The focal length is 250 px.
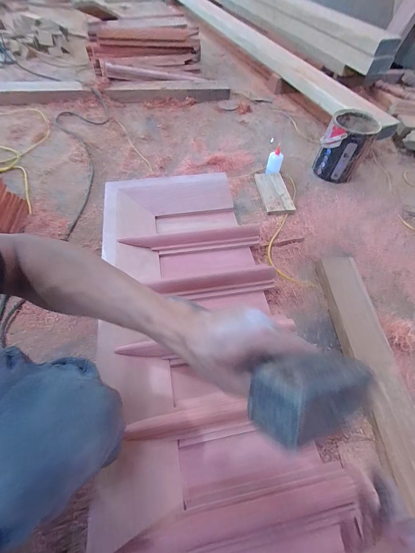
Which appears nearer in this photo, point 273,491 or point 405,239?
point 273,491

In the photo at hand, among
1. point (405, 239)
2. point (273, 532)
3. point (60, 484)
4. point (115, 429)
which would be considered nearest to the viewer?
point (60, 484)

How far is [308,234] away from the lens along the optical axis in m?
0.873

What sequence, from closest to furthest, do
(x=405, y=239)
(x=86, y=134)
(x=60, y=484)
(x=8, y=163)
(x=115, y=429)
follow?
(x=60, y=484) < (x=115, y=429) < (x=405, y=239) < (x=8, y=163) < (x=86, y=134)

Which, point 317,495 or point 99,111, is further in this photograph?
point 99,111

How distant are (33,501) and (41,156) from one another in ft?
3.939

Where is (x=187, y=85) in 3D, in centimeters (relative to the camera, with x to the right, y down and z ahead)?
(-10.8, -105.4, 138.9)

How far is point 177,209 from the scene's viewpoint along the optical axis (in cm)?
73.7

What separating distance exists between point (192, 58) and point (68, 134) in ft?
3.091

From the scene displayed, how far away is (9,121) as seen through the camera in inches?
45.13

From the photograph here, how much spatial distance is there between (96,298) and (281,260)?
2.050ft

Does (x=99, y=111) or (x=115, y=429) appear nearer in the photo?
(x=115, y=429)

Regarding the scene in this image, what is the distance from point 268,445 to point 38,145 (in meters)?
1.346

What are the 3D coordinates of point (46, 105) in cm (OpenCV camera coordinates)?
(-77.6, -82.7, 121.6)

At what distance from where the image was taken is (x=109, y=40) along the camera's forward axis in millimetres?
1269

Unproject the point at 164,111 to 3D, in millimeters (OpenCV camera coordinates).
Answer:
(-224, -870, 1324)

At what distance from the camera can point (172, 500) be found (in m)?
0.402

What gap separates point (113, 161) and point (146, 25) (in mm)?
924

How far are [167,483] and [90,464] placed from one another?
266 mm

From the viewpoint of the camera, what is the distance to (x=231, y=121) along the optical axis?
4.231 feet

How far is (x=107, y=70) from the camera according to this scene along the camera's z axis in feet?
4.123

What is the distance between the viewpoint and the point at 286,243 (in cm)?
81.1

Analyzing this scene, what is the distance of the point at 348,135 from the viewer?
895 mm
